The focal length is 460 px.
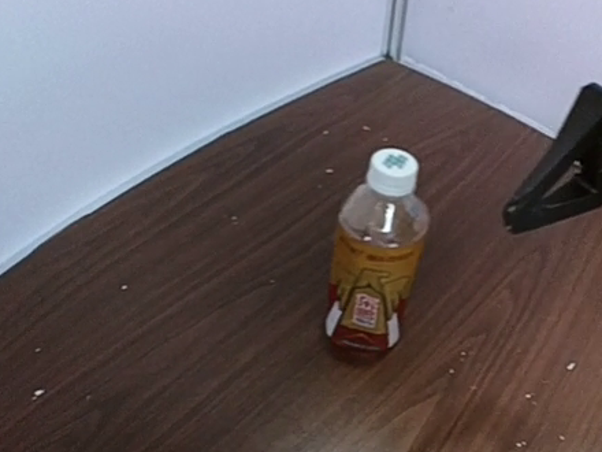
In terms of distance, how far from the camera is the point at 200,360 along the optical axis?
0.391 meters

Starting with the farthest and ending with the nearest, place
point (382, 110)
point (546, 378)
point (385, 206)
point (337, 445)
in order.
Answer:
1. point (382, 110)
2. point (546, 378)
3. point (337, 445)
4. point (385, 206)

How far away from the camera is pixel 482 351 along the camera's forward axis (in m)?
0.391

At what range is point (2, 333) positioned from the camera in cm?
40.9

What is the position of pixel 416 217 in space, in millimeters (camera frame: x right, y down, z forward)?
(77, -7, 303)

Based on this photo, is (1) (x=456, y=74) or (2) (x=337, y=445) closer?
(2) (x=337, y=445)

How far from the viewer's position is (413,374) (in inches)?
14.85

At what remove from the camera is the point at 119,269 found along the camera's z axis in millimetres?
465

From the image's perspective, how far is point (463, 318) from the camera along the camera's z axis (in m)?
0.418

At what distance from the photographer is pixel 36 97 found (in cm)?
43.7

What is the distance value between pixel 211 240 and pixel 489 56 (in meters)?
0.565

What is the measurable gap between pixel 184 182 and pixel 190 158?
0.162ft

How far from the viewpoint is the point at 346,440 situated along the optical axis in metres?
0.337

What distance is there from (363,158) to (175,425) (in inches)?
15.59

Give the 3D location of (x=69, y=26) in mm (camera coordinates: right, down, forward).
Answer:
(-250, -216, 425)

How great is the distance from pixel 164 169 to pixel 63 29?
225mm

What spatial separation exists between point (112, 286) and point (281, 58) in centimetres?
41.9

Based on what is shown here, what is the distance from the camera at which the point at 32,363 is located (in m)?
0.386

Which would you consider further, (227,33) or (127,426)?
(227,33)

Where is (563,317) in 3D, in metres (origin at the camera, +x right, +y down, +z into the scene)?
(0.269, 0.090, 0.414)

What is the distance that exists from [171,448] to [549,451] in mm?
318

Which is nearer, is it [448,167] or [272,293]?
[272,293]

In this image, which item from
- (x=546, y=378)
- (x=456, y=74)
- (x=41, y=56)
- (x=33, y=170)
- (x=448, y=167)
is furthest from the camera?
(x=456, y=74)
